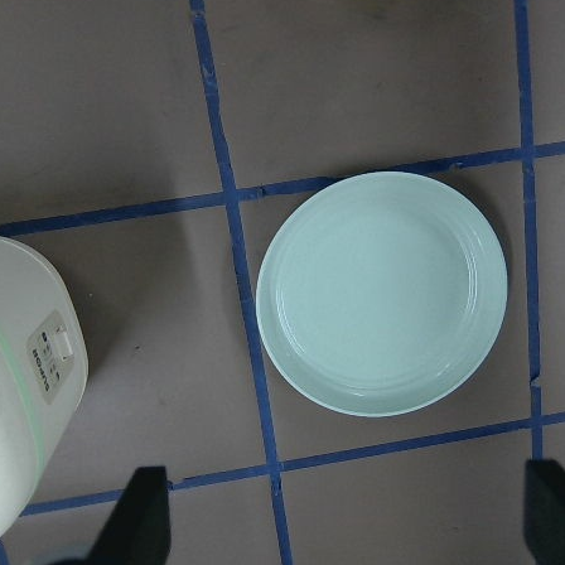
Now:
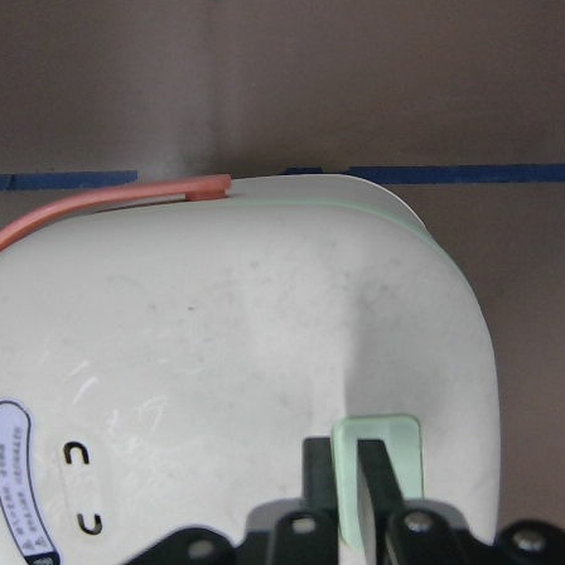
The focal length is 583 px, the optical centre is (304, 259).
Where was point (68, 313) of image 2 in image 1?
out of view
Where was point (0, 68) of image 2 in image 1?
out of view
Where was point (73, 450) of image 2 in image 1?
out of view
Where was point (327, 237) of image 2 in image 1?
out of view
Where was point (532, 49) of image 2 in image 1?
[112, 124]
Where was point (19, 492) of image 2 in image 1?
out of view
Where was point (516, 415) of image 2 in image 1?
[173, 387]
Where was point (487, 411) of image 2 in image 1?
out of view
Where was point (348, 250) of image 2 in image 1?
out of view
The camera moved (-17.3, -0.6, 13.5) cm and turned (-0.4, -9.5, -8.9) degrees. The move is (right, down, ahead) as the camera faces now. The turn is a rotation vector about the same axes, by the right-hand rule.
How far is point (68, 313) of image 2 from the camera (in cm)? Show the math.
Same point in image 1: out of view, so can't triangulate
Depth by eye ≈ 17.3 cm
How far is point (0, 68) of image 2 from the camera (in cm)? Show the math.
Same point in image 1: out of view, so can't triangulate
Depth by eye ≈ 34.2 cm
